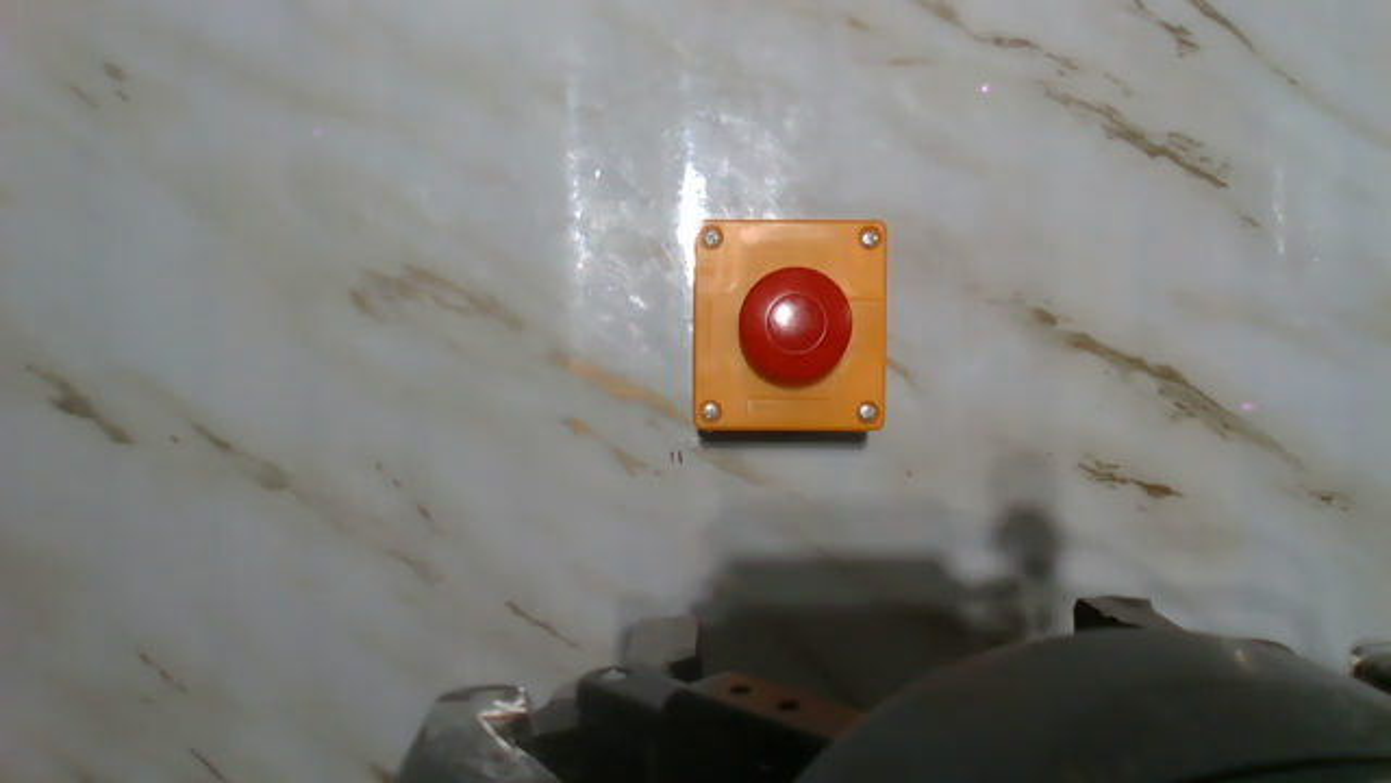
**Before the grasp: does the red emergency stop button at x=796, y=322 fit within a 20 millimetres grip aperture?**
No.

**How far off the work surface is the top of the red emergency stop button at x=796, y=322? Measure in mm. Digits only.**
84

